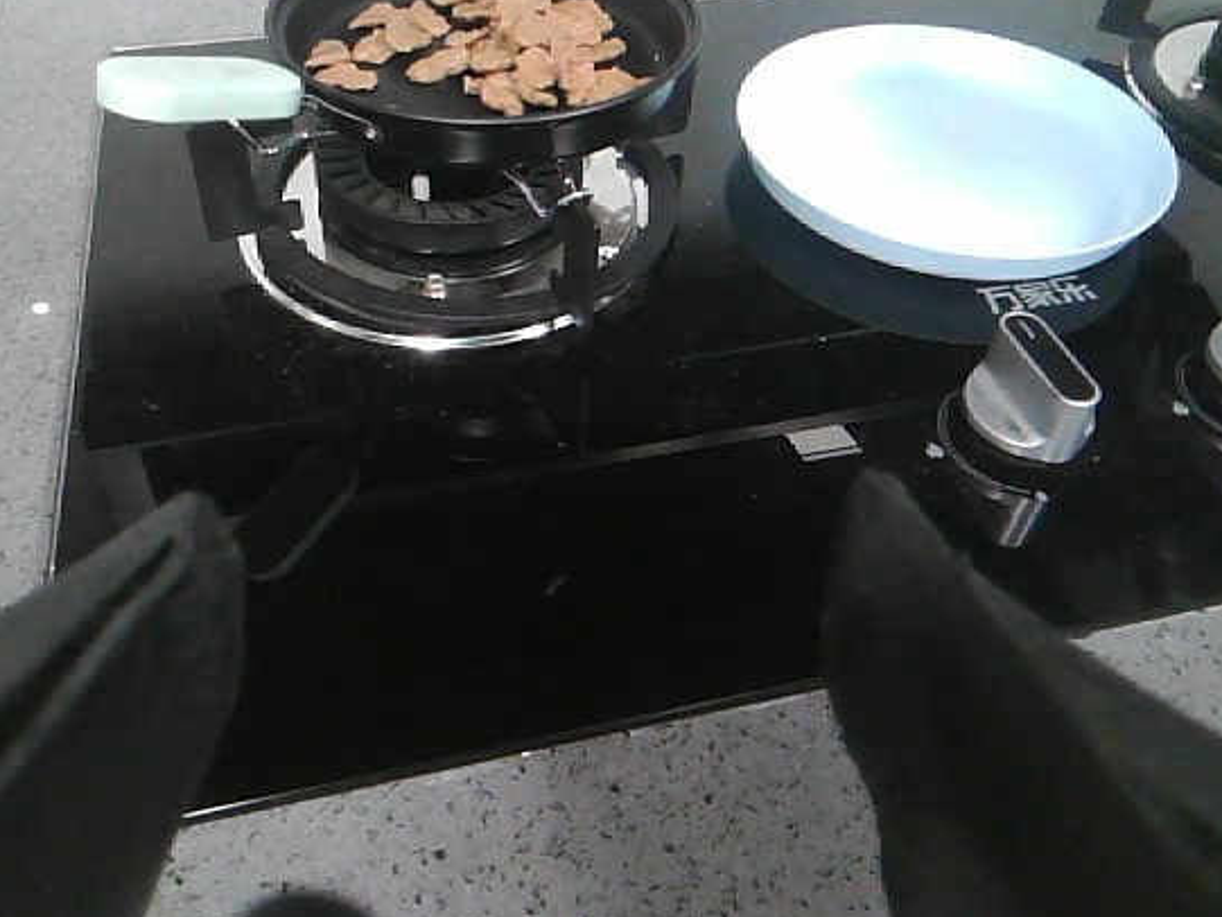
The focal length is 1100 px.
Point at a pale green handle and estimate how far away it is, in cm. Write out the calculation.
Pixel: (138, 86)
Edge pixels: (98, 90), (301, 90)
Size in the image = 301 - 98 = 203 px
Actual size: about 6.1 cm
Distance = focal length * actual size / size in the image = 1100 * 6.1 / 203 = 33.1 cm
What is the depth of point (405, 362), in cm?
40.4
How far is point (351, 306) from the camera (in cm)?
40.8
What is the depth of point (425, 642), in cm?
31.9
